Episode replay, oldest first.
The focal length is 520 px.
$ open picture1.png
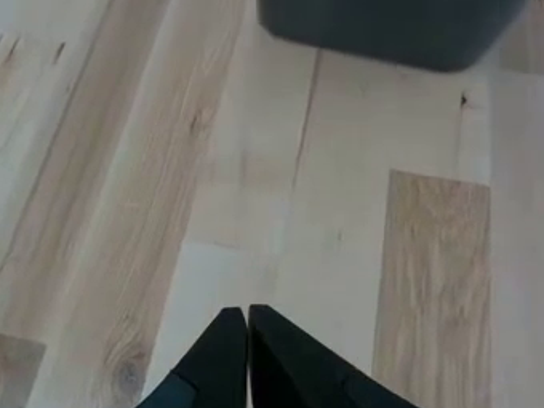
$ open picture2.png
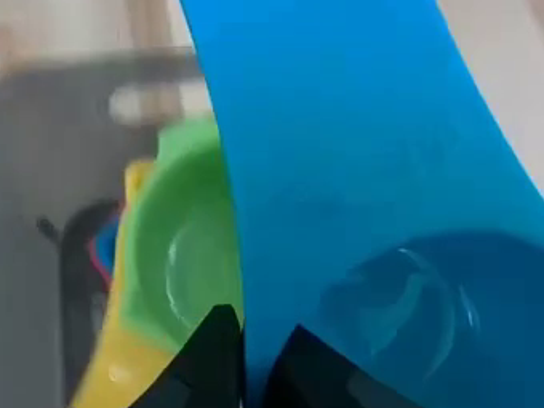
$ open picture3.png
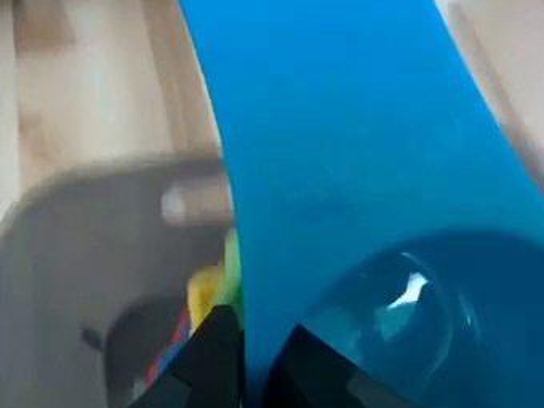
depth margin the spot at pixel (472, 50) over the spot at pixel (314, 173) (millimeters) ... 166
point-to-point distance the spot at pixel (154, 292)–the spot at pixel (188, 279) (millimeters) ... 14
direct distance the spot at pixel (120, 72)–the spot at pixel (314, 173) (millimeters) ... 176
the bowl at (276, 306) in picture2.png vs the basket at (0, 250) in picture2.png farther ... basket
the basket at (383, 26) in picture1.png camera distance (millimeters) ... 273
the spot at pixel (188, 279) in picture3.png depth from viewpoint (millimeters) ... 197
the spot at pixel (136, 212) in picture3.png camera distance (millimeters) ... 209
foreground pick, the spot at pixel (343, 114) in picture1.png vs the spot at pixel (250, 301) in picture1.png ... spot at pixel (250, 301) in picture1.png
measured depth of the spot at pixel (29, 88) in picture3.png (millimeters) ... 234
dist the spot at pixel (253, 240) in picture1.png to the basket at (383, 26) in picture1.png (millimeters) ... 128
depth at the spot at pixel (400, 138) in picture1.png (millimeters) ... 267
